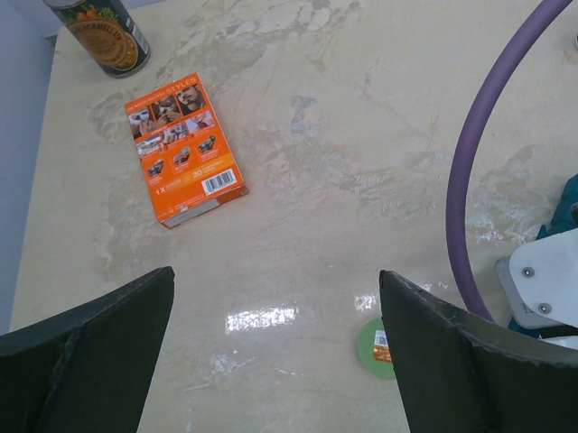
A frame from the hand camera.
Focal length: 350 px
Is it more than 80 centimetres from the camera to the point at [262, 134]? No
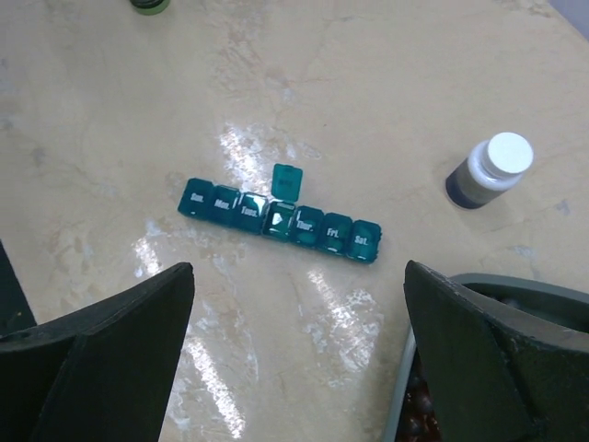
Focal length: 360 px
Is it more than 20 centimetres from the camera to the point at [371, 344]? Yes
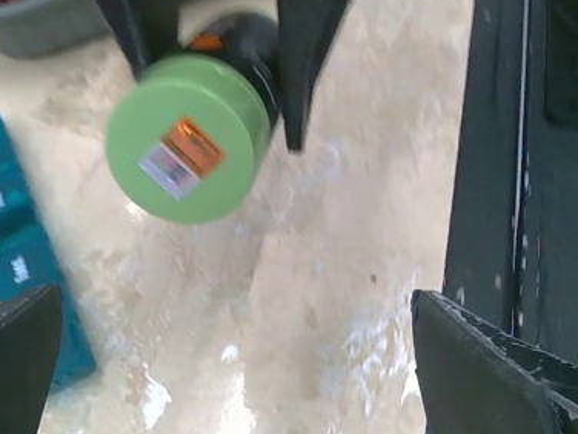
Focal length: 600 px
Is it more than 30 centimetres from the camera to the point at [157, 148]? No
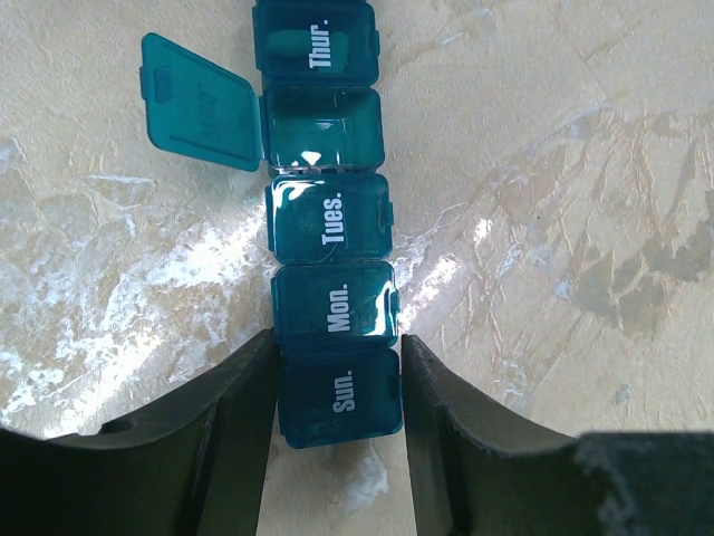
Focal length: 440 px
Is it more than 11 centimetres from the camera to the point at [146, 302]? Yes
